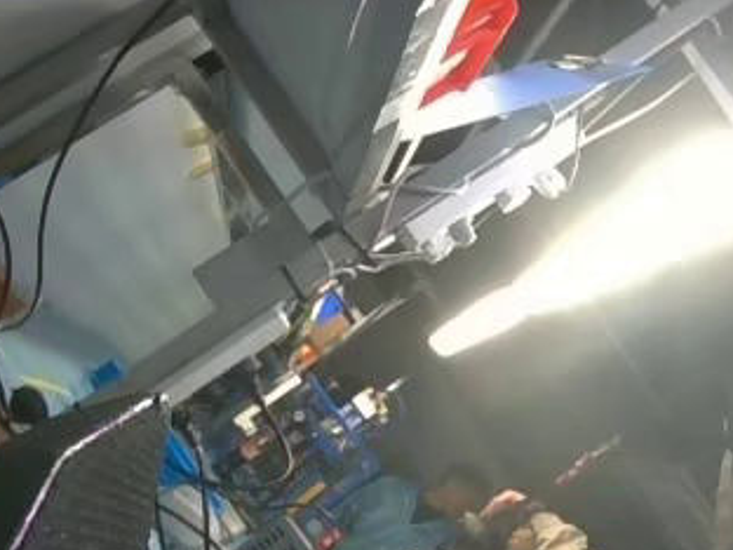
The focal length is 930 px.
For this image, is the camera closer to the spot at <38, 118> or not, when compared with the spot at <395, 130>?
=> no
Tell me the distance from the viewpoint to the spot at <353, 113>. Round it.
=> roughly 70 cm
Could you estimate how far the spot at <254, 146> is from the camera? Round it.
=> roughly 108 cm
I'm wondering how far the spot at <236, 31> is from the spot at <395, 130>. Round it.
=> roughly 29 cm
What distance is the spot at <236, 31> from the camera at? Round it.
=> roughly 93 cm
I want to know how far the spot at <353, 113> is from the spot at <179, 57>. Round it.
=> roughly 43 cm
How far off is the spot at <179, 57> from whoever took this picture? Round it.
=> roughly 105 cm
Please tell me the depth of the spot at <207, 278> as seen from the camera. Round it.
=> roughly 97 cm
